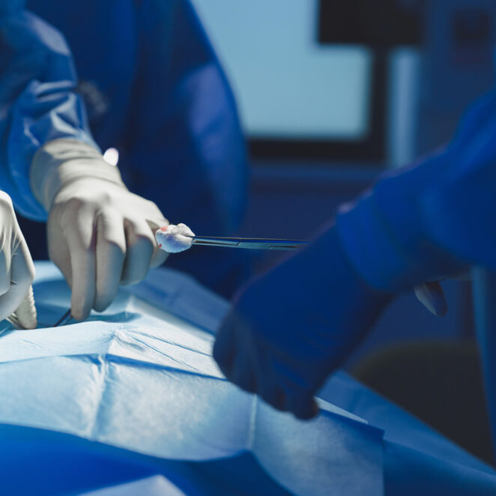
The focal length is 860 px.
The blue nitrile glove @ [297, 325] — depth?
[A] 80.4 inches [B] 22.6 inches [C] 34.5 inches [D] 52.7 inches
[B] 22.6 inches
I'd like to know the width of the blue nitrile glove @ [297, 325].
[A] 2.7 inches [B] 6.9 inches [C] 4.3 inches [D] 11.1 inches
[C] 4.3 inches
